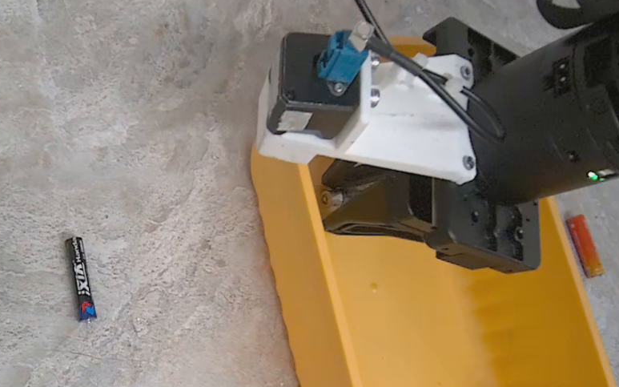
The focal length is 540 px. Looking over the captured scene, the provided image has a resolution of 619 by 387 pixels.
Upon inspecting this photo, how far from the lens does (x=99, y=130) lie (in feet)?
0.960

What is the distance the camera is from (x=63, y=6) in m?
0.304

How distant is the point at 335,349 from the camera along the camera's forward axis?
26.3cm

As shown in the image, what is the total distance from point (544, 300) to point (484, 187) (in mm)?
117

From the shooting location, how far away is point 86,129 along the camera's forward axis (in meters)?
0.288

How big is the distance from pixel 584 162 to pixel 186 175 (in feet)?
0.597

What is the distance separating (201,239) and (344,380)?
10.6cm

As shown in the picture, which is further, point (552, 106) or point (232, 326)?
point (232, 326)

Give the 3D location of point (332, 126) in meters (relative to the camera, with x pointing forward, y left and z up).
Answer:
(0.241, -0.006, 0.025)

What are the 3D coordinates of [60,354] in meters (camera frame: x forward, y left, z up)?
(0.240, 0.122, -0.075)

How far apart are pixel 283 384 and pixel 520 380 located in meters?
0.151

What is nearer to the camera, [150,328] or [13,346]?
[13,346]

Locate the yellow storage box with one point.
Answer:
(468, 381)

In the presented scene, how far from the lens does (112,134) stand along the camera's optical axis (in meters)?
0.296

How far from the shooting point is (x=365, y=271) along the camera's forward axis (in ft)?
1.177

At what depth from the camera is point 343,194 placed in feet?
0.999

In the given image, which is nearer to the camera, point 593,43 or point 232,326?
point 593,43

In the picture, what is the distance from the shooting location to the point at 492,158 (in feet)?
0.891
